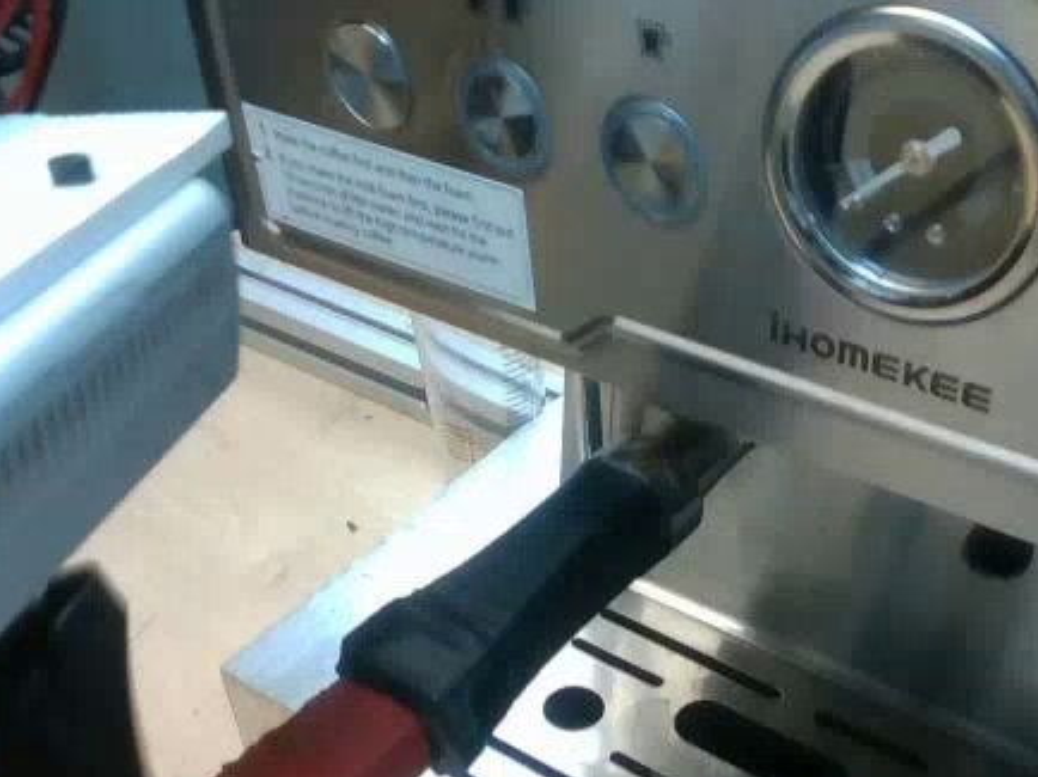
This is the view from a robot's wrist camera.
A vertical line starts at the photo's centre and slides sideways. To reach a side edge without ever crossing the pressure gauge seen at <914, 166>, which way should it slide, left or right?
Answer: left
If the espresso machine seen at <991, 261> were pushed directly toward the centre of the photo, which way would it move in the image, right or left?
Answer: left
